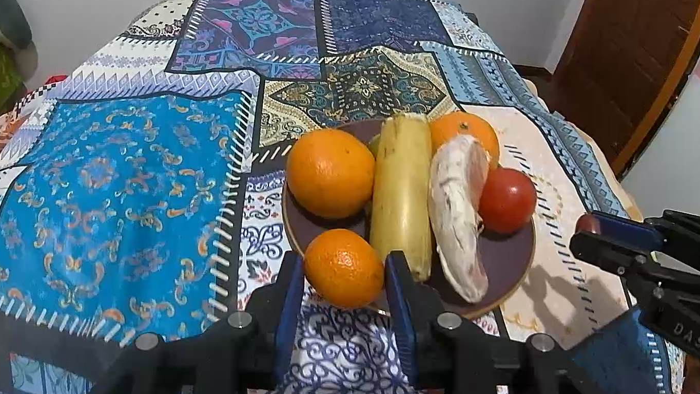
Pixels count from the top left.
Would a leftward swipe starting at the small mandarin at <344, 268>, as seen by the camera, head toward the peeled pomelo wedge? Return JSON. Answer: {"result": "no"}
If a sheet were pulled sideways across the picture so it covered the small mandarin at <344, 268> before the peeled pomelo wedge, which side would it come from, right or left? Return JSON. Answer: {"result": "left"}
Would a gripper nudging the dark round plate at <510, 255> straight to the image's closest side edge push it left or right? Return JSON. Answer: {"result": "right"}
